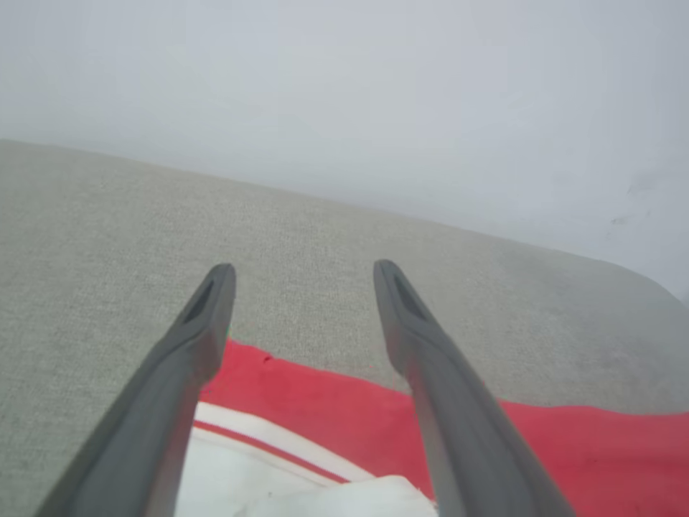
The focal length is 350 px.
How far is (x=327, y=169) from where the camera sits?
2.034 ft

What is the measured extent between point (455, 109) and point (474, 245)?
24.9 cm

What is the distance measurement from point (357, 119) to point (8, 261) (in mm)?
486

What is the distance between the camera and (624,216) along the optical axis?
77.0 centimetres

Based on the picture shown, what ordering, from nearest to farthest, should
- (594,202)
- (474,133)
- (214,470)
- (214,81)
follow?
1. (214,470)
2. (214,81)
3. (474,133)
4. (594,202)

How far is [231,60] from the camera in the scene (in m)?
0.493

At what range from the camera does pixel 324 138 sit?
23.02 inches

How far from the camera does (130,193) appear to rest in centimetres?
34.5

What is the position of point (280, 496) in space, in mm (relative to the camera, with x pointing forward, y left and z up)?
(186, 34, -125)

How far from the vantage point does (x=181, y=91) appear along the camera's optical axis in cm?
51.1

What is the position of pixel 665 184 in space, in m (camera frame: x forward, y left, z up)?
(0.729, -0.654, 0.150)

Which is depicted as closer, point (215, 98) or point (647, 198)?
point (215, 98)

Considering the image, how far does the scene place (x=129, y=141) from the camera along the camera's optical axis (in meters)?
0.548

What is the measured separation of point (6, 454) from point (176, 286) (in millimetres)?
137

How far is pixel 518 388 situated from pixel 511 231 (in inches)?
20.82

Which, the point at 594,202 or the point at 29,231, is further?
the point at 594,202

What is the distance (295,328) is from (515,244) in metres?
0.391

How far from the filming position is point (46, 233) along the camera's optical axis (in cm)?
26.8

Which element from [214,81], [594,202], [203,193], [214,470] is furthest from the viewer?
[594,202]

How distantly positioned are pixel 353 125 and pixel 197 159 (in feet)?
0.888

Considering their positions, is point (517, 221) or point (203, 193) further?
point (517, 221)

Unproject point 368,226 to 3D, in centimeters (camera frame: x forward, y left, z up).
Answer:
(43.4, -2.8, 4.0)

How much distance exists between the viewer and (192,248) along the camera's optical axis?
306 millimetres
